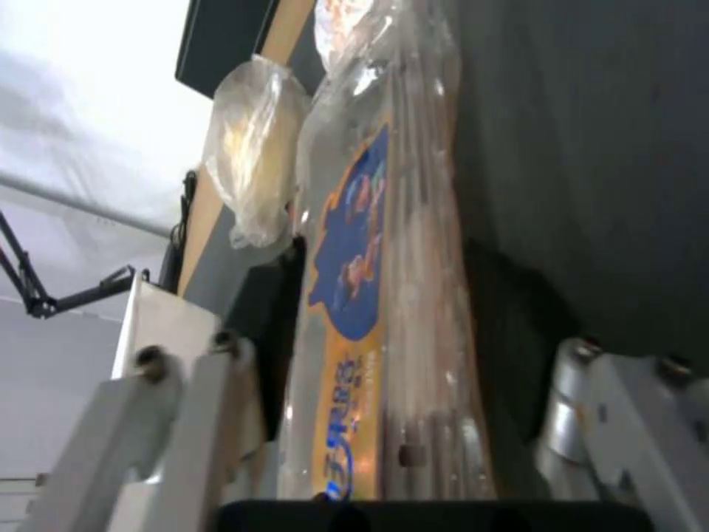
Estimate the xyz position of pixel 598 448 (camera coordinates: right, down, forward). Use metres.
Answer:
(0.051, 0.029, 0.075)

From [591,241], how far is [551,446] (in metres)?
0.05

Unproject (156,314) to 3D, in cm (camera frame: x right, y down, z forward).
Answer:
(-17.9, 3.3, 32.3)

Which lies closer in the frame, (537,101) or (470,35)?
(537,101)

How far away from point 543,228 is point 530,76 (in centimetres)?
4.5

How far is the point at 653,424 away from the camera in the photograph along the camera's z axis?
62mm

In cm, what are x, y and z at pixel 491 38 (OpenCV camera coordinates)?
(5.7, -7.1, 15.0)

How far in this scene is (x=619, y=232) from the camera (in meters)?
0.10

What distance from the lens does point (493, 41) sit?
0.15m

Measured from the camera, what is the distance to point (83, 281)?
98.7 cm

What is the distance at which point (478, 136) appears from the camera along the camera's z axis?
14.6 centimetres

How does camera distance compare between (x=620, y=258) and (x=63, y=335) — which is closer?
(x=620, y=258)

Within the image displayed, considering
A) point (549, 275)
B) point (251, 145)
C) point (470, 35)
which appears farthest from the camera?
point (251, 145)

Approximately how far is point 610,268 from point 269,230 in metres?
0.24

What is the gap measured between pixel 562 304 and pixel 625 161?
0.114 ft

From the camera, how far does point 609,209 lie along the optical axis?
0.337 ft

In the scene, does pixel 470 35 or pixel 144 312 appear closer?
pixel 470 35

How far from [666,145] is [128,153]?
938 mm

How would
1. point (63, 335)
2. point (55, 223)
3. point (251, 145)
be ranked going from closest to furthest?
point (251, 145), point (55, 223), point (63, 335)

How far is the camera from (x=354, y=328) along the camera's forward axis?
13.3 cm

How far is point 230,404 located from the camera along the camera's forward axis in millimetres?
74

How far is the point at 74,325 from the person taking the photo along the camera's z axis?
3.669ft

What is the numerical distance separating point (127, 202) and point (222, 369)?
3.283ft
